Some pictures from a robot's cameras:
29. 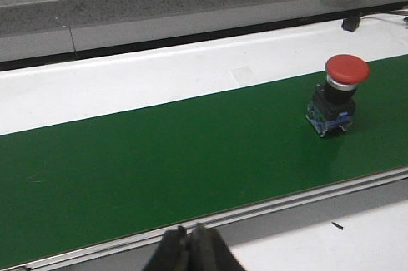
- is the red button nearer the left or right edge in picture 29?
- Right
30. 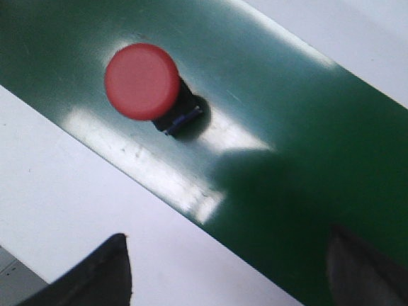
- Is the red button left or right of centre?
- Left
